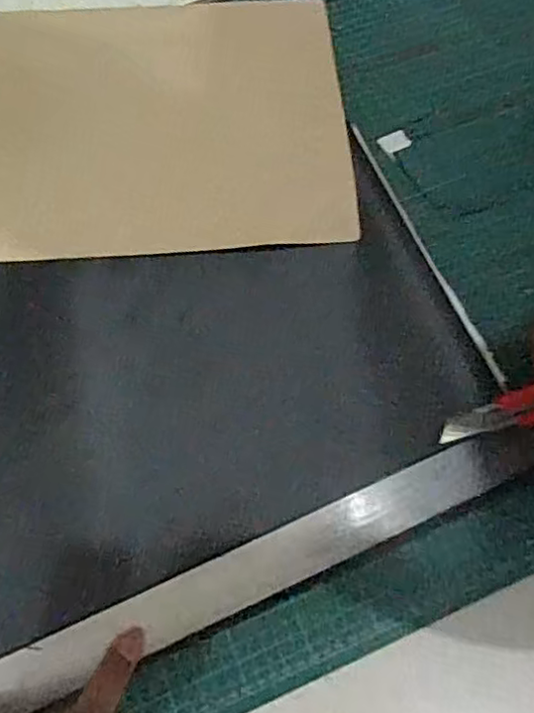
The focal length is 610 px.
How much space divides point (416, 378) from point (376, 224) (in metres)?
0.140

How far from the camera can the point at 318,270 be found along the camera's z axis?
1.715ft

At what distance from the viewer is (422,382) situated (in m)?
0.503

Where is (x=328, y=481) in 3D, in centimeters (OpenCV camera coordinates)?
(4.5, 8.7, 49.0)

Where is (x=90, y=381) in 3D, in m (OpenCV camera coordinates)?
(-0.143, 0.013, 0.490)

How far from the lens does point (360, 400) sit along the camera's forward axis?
505 mm

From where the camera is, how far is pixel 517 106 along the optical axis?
0.598 meters

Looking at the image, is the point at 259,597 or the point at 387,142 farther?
the point at 387,142

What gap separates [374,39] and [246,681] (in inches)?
23.17

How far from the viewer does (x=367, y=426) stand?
49.9 cm

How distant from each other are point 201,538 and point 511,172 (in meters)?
0.430

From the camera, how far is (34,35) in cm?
56.7

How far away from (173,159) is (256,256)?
0.126 meters

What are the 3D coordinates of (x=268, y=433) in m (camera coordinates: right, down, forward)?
(0.000, 0.053, 0.498)

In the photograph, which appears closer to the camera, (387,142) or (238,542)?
(238,542)

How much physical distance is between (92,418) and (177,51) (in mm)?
366

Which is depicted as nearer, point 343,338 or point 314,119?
point 343,338

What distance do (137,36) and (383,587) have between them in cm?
54.3

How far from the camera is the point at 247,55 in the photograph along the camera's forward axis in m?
0.578

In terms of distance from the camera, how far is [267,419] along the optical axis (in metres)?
0.500

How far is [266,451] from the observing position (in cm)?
49.4
